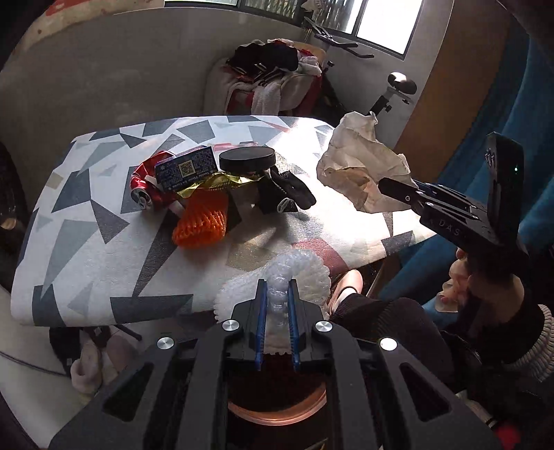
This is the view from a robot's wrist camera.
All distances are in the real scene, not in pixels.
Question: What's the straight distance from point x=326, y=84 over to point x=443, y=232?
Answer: 153.7 centimeters

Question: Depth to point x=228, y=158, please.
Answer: 30.1 centimeters

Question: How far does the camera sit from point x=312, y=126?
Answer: 67.0 centimeters

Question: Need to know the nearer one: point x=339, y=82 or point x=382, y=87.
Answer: Point x=382, y=87

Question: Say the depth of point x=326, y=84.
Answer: 123.7 centimeters

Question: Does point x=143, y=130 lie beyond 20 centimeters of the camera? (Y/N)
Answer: Y

